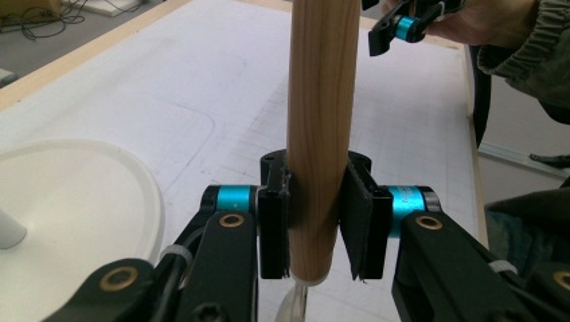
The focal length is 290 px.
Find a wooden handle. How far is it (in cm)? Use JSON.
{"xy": [326, 18], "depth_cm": 7.3}
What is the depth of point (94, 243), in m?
0.217
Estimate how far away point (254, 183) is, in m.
0.276
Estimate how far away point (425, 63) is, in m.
0.452
